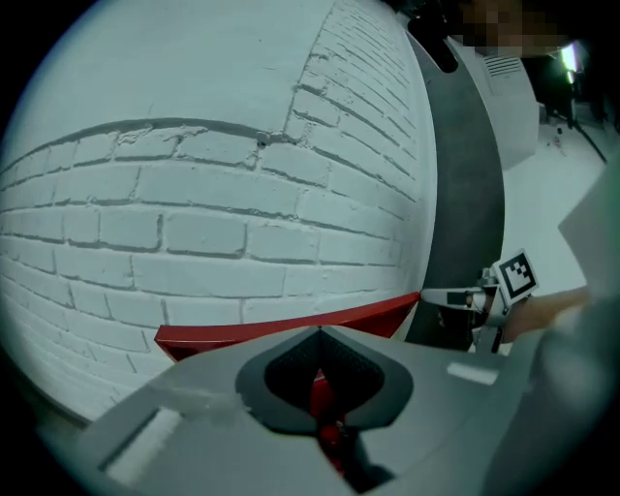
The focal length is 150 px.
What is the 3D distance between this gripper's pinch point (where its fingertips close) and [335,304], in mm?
188

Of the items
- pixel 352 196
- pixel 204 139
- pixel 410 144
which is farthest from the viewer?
pixel 410 144

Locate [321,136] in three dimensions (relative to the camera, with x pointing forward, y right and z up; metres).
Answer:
(0.215, 0.016, 0.195)

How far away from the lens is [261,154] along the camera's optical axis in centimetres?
18.3

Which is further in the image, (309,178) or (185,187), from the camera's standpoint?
(309,178)

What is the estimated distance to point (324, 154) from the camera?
0.22m

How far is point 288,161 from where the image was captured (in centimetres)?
20.1

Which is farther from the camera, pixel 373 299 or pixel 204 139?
pixel 373 299

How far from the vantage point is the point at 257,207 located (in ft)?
0.64

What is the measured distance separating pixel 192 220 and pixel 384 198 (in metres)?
0.35

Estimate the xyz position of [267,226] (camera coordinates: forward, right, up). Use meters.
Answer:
(0.206, -0.064, 0.033)

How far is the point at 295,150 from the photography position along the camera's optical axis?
0.666 ft

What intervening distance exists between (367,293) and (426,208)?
303 mm

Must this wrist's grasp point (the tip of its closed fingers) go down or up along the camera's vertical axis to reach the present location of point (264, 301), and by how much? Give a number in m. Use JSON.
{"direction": "down", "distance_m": 0.032}

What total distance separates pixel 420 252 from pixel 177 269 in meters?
0.54

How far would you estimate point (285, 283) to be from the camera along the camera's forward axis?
0.759ft

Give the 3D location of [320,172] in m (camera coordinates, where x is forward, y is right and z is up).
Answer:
(0.226, 0.014, 0.126)

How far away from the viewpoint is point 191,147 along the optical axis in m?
0.14

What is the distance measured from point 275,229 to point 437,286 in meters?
0.45

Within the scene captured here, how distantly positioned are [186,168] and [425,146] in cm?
59.9

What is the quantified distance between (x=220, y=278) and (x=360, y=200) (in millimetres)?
277

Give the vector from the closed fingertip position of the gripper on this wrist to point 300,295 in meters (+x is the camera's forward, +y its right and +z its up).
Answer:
(0.137, -0.027, -0.028)

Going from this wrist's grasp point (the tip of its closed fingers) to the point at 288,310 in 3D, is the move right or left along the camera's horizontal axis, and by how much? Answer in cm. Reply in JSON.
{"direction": "left", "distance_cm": 4.9}

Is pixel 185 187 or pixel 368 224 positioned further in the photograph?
pixel 368 224

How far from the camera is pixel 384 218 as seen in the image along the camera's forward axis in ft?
1.00

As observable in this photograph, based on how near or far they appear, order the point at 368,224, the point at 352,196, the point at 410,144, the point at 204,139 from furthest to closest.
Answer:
the point at 410,144
the point at 368,224
the point at 352,196
the point at 204,139

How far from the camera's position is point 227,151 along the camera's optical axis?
6.42 inches
